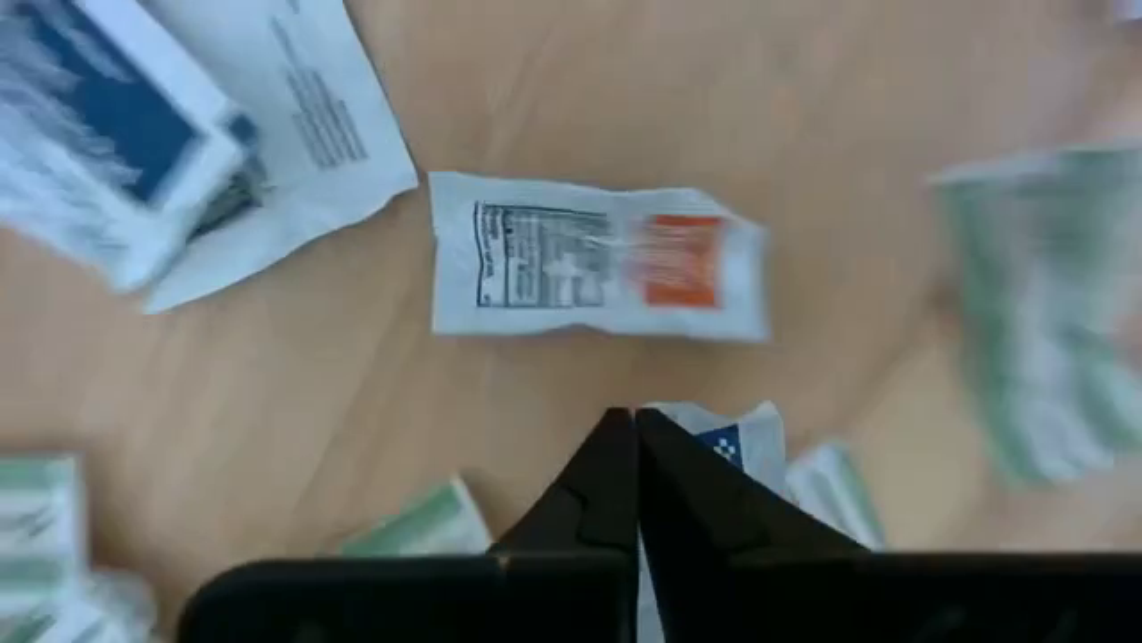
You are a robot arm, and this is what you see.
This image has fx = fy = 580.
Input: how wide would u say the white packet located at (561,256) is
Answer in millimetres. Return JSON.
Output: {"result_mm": 26}
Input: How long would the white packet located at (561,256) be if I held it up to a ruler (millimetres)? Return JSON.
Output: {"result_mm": 62}
